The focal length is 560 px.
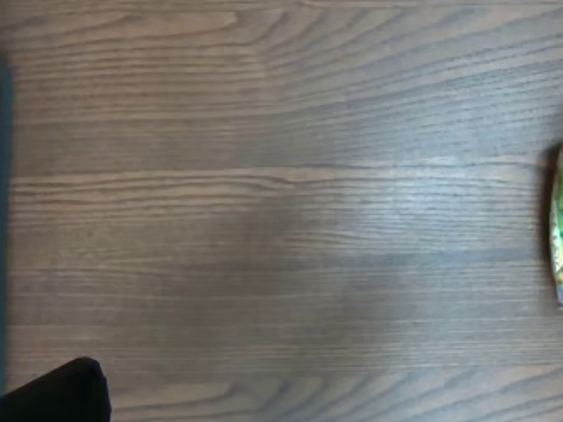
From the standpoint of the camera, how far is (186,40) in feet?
1.483

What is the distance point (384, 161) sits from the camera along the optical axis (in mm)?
427

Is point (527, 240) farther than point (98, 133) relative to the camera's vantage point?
No

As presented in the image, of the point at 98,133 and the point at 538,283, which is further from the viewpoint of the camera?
the point at 98,133

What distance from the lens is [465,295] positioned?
0.417 metres

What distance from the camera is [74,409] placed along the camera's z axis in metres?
0.094

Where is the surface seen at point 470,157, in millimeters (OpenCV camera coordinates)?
(147, -41, 417)

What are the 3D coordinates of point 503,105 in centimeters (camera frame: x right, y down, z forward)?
(17.3, -8.2, 41.3)

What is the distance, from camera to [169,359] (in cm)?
45.1

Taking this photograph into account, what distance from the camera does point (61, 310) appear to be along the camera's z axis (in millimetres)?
464

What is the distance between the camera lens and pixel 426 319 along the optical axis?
0.421 meters

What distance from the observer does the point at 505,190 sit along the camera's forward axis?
41.3 cm

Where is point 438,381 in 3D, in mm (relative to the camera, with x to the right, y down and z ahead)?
(120, 132, 420)

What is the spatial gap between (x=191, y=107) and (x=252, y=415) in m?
0.240

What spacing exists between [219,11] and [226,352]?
263mm

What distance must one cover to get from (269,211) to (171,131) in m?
0.097

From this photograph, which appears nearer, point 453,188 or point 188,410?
point 453,188

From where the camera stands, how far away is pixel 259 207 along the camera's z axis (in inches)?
17.38

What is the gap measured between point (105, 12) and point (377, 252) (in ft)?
0.924

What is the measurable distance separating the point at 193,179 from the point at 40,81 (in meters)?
0.141

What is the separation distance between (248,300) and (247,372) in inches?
2.16
